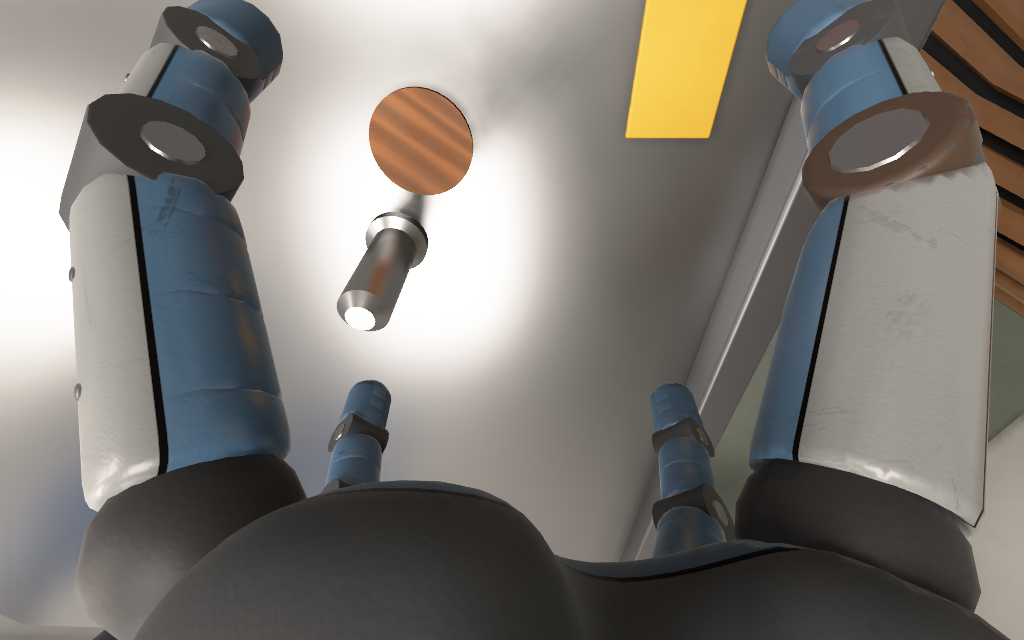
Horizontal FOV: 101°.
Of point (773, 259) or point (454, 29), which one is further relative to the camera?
point (773, 259)

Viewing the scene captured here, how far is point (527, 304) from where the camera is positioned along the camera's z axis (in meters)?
0.406

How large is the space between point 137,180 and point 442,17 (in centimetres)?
26.3

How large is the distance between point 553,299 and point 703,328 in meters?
0.153

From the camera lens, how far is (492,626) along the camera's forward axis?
0.028 metres

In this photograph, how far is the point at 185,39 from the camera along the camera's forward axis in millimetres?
88

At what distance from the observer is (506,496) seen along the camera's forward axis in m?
0.638

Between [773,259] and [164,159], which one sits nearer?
[164,159]

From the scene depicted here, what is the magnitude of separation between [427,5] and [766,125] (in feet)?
0.792

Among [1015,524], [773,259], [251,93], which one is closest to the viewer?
[251,93]

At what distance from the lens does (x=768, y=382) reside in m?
0.063

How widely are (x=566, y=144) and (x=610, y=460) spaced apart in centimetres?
41.9

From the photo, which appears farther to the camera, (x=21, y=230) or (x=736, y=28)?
(x=21, y=230)

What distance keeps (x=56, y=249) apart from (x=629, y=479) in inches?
26.77

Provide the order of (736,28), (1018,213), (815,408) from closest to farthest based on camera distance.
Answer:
(815,408), (736,28), (1018,213)

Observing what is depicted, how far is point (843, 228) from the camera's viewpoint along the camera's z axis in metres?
0.064

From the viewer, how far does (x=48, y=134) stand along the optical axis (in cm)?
31.8

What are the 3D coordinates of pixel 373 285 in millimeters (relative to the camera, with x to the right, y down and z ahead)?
(-93, -23, 285)

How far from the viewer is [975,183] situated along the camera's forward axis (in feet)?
0.197

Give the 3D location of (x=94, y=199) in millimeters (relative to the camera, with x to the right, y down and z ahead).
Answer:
(-60, -17, 61)

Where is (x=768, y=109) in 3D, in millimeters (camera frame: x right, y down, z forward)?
(177, -145, 293)

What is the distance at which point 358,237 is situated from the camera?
366 millimetres
